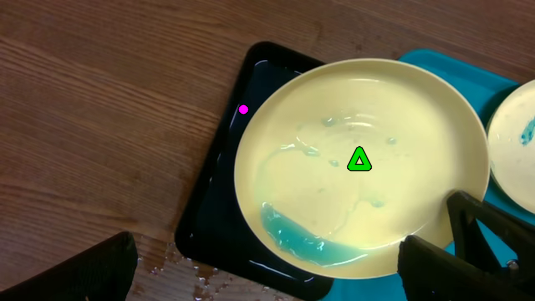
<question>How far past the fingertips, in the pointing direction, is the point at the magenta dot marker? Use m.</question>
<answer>0.273</answer>
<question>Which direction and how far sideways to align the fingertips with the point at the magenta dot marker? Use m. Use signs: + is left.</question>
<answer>0.033</answer>
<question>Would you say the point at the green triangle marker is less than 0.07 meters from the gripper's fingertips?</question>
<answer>no</answer>
